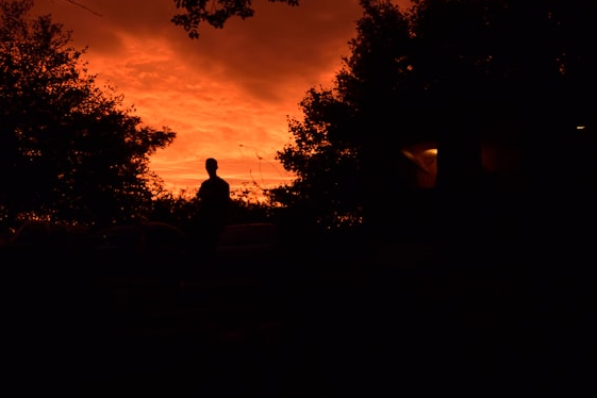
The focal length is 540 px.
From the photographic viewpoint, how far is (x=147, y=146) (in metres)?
37.6

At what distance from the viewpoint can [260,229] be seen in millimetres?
14284

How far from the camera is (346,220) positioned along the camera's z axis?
3378cm

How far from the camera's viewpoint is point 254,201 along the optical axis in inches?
1354

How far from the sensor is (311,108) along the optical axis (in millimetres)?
33866

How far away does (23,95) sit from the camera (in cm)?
3010

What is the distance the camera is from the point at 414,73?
30036 mm

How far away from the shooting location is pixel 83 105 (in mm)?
32957
